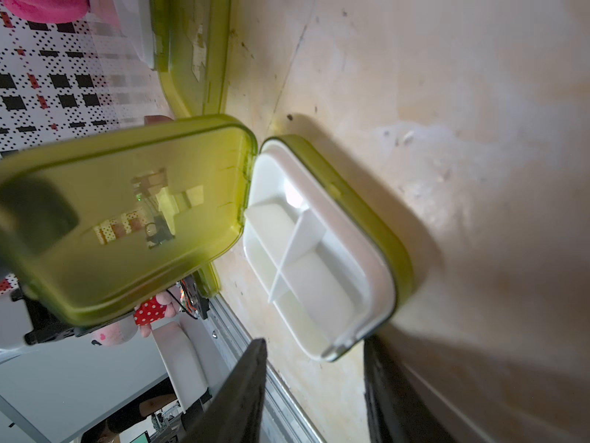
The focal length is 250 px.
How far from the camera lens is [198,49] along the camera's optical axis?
0.135m

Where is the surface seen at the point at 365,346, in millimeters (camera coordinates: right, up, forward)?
(27, -45, 94)

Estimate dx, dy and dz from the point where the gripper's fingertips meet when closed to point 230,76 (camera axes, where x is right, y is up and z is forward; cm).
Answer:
(-3.8, 11.4, 2.4)

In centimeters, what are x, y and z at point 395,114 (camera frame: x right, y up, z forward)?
(2.6, 2.5, 6.1)

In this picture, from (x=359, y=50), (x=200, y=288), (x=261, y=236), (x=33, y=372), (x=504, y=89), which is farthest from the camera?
(x=33, y=372)

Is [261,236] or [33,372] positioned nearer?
[261,236]

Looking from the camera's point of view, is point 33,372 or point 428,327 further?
point 33,372

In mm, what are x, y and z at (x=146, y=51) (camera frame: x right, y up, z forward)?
(-93, 100, 162)

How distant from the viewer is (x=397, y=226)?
0.233 ft

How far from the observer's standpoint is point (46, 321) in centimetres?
28.4

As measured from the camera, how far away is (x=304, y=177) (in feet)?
0.257

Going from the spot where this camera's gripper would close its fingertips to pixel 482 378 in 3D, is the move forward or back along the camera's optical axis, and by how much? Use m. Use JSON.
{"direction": "back", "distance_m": 0.031}

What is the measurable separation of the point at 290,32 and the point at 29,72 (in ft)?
1.978

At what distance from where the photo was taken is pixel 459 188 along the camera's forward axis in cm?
5.4

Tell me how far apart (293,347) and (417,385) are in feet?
0.294

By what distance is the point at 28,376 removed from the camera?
0.656m

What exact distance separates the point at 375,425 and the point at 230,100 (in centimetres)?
14.0

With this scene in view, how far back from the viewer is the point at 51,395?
0.703 m

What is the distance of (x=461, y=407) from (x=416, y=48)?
9.4 centimetres

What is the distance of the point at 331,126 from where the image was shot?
79mm

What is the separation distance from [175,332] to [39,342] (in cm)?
45.3

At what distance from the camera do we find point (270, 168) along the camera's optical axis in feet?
0.296

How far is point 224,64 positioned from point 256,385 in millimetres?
127

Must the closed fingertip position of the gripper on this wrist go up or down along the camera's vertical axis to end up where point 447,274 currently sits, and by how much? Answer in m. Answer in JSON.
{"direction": "up", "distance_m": 0.036}

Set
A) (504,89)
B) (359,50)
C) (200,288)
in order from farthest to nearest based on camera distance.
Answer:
(200,288)
(359,50)
(504,89)

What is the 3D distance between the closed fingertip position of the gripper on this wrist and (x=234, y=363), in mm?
245

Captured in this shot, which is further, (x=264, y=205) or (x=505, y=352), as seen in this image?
(x=264, y=205)
